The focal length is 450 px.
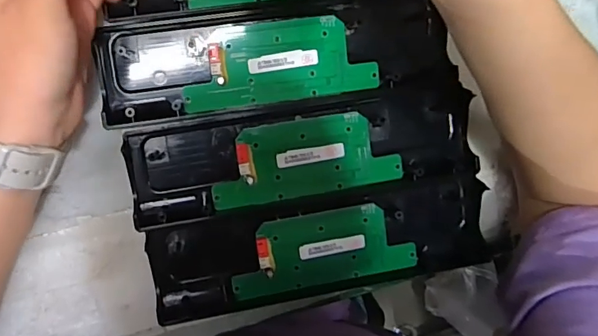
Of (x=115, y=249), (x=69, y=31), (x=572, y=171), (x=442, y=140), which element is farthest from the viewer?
(x=442, y=140)

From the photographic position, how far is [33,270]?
0.994ft

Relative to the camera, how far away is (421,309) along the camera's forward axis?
48.85 inches

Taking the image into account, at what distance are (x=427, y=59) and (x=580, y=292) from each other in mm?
172

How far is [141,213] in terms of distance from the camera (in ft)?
0.997

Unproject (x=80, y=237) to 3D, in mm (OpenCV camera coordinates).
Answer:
(-155, 49, 308)

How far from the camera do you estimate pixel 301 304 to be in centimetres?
35.8

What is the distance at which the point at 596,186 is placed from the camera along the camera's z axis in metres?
0.290

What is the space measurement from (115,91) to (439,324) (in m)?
1.148

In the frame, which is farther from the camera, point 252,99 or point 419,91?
point 419,91

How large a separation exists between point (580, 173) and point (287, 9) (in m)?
0.207

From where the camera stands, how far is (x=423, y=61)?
1.109 feet

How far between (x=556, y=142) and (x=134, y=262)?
11.03 inches

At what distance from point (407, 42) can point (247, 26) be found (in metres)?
0.117

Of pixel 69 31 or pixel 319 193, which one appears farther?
pixel 319 193

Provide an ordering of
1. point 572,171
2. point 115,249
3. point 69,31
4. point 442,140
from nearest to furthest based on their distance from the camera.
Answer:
point 69,31 → point 572,171 → point 115,249 → point 442,140

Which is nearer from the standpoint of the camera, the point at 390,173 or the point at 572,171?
the point at 572,171

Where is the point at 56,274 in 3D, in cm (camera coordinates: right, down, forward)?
(-17.1, 7.5, 30.6)

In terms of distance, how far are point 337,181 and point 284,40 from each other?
0.107 metres

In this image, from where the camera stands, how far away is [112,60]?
0.951 feet

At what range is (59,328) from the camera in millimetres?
311

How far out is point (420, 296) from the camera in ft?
4.005

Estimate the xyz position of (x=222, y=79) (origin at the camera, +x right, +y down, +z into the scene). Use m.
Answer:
(-0.052, -0.060, 0.298)
